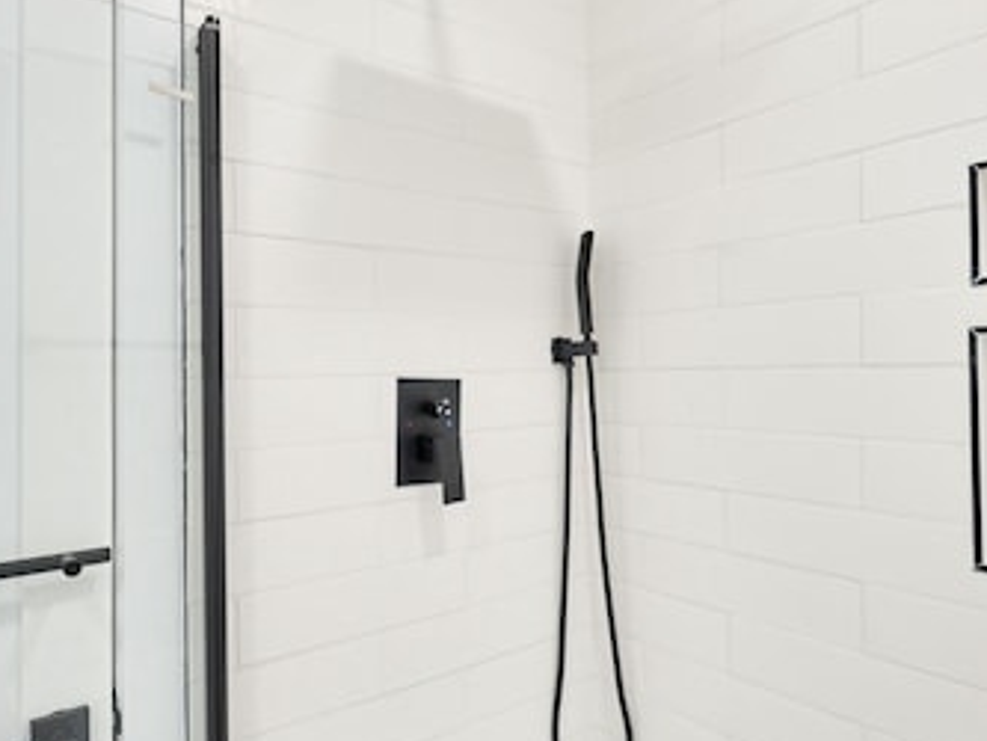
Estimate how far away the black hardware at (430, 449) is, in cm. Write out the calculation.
Endpoints: (446, 378), (446, 505)
True size ~ 24.3 cm
Size in the image = 505 - 378 = 127 px
Focal length ~ 750 px
Depth = focal length * true size / size in the image = 750 * 24.3 / 127 = 143.5 cm
